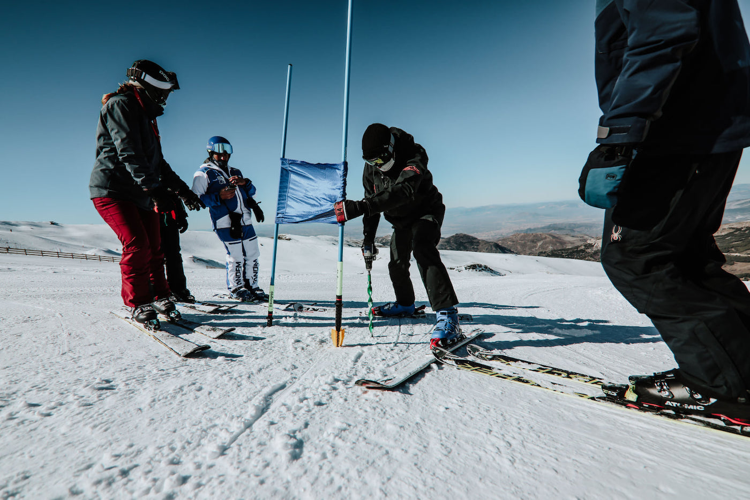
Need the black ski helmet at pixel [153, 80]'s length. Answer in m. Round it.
0.3 m
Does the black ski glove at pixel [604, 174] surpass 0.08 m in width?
Yes
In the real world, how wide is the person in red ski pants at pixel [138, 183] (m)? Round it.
0.5 m
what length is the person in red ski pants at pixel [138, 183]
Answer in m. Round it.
1.5 m
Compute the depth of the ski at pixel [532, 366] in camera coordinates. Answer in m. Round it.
1.7 m
